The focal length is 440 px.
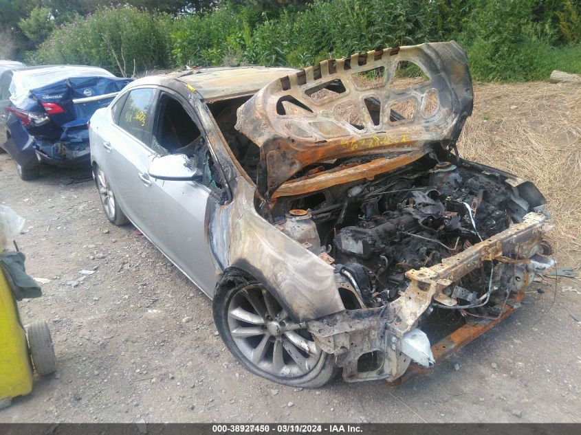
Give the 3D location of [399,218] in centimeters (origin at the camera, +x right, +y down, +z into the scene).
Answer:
(77, 1, 309)

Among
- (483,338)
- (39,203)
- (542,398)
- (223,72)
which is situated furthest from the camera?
(39,203)

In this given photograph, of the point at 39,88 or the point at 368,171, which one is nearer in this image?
the point at 368,171

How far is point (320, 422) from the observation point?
2.65 m

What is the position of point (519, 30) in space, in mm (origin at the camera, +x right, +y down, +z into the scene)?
(3822, -3122, 7355)

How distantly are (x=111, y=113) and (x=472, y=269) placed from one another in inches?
160

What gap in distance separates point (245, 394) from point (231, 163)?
1.56m

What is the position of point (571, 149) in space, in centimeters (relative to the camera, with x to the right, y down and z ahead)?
(357, -86, 559)

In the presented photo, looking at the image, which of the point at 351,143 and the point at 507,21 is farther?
the point at 507,21

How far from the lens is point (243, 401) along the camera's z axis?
2.85 m

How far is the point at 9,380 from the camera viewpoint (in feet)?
9.16

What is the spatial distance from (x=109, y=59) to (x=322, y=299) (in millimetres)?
15011

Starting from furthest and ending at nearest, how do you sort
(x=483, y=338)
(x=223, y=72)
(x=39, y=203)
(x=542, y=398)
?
(x=39, y=203)
(x=223, y=72)
(x=483, y=338)
(x=542, y=398)

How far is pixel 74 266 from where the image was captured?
4.63m

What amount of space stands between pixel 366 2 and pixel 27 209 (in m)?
7.03

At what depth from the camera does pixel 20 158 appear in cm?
712

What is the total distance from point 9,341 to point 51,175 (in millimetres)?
5661

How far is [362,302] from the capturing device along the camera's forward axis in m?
2.44

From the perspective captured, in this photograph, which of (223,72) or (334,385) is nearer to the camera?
(334,385)

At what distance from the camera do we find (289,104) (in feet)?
10.3

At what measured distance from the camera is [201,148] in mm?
3352

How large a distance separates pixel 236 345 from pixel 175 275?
153 centimetres

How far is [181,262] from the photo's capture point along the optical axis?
368 centimetres
